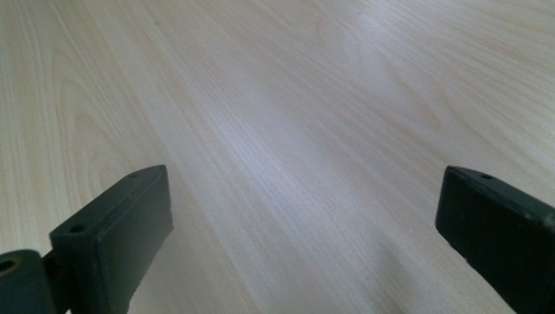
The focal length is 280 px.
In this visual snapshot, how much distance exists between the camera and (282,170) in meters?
0.151

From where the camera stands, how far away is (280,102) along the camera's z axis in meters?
0.175

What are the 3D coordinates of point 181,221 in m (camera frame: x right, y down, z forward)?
(-0.047, 0.032, 0.142)

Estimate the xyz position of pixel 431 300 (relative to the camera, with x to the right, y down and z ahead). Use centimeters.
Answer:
(6.4, 5.9, 11.6)

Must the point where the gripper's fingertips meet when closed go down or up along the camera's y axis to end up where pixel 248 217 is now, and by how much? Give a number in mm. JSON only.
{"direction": "down", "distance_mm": 21}

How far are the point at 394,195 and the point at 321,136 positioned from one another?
0.162 ft

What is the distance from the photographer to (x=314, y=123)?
16.5 centimetres

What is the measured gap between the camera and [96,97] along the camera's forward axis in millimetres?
191

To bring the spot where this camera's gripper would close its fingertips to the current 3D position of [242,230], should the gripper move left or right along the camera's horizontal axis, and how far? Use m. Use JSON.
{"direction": "left", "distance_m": 0.025}

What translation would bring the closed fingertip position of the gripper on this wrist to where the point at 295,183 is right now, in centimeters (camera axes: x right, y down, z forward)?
(0.1, 0.5, 3.4)

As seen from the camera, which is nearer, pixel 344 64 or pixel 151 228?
pixel 151 228

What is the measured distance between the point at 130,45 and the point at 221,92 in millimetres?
94

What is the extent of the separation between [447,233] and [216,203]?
101 mm

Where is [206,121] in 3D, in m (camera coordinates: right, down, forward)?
(-0.043, -0.022, 0.172)

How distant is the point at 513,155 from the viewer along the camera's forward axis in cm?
14.4

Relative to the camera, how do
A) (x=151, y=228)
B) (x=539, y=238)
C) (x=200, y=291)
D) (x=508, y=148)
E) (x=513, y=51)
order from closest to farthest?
1. (x=539, y=238)
2. (x=151, y=228)
3. (x=200, y=291)
4. (x=508, y=148)
5. (x=513, y=51)

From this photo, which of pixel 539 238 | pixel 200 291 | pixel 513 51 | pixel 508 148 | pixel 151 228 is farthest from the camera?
pixel 513 51

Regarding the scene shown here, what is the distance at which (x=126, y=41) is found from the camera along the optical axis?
219 millimetres

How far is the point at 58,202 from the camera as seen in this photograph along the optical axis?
6.03 inches

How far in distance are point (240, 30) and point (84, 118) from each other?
4.87 inches

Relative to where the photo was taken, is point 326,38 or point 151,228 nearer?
point 151,228

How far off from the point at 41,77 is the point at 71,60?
23 mm

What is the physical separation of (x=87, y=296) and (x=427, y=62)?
0.205 m

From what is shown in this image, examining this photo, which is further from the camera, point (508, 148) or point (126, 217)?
point (508, 148)

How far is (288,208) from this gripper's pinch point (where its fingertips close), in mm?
33

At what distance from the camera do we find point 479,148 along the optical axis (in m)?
0.148

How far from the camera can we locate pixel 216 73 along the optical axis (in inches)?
7.58
